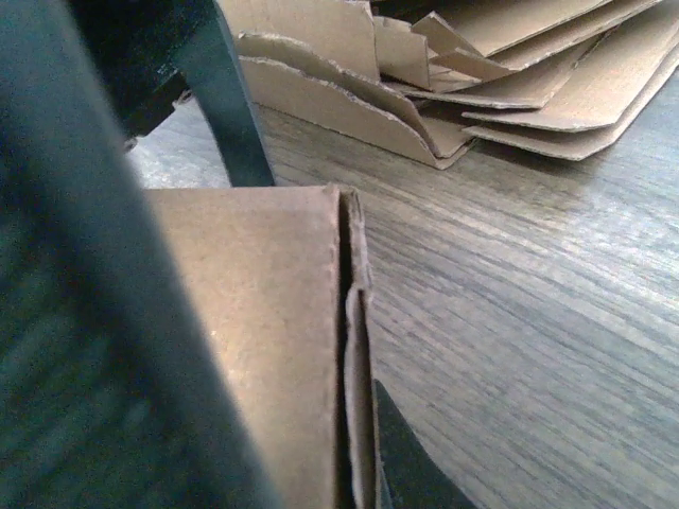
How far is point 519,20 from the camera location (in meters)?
0.29

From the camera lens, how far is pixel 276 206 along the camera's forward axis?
0.245 ft

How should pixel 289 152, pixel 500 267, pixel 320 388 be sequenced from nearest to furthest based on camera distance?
pixel 320 388 < pixel 500 267 < pixel 289 152

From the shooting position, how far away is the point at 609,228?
6.98 inches

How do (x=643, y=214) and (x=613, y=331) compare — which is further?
(x=643, y=214)

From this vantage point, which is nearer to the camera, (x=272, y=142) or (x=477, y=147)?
(x=477, y=147)

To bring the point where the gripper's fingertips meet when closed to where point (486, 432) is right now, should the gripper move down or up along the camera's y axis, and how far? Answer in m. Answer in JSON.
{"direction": "down", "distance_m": 0.020}

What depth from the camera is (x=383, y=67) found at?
0.834 feet

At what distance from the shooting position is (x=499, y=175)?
212mm

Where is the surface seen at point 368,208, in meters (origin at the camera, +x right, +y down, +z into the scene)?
(0.016, -0.023, 0.208)

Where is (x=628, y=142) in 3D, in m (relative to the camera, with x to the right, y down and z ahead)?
(0.154, -0.059, 0.217)

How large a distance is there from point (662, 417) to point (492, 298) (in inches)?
2.43

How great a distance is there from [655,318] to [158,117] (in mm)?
173

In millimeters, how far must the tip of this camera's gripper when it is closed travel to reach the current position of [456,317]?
76

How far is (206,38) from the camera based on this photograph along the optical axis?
3.64 inches

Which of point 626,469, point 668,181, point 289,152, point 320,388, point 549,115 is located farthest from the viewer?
point 289,152

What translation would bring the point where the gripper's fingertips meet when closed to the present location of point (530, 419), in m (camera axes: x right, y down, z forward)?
(0.059, 0.017, 0.032)

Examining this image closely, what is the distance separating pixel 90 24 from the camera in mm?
91

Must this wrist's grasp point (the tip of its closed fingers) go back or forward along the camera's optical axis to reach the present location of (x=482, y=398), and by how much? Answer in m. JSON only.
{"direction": "forward", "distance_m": 0.039}

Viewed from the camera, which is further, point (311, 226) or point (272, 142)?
point (272, 142)

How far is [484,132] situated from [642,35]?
0.17 metres

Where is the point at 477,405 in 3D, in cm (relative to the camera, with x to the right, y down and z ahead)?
(4.5, 4.9, 13.3)

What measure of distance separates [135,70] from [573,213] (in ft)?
0.59

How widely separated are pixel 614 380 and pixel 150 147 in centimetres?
29.1

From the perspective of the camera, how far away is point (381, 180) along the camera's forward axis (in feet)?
0.73

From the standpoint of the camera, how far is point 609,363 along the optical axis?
0.14 meters

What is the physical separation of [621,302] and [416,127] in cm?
11.1
